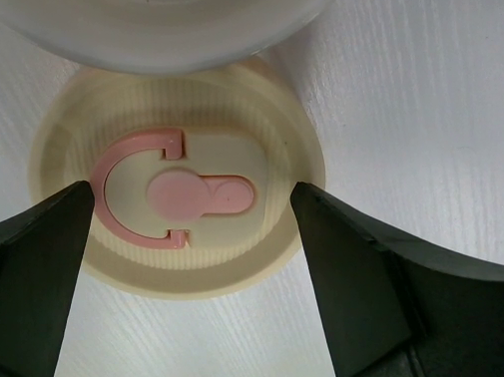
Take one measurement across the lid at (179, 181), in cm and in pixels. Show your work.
Real span ≈ 11.4 cm
Edges: (30, 187), (323, 177)
Span in pixels = sqrt((323 - 30)^2 + (187 - 177)^2) = 293 px
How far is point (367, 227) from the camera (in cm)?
9.9
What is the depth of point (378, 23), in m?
0.140
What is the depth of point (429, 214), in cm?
18.0
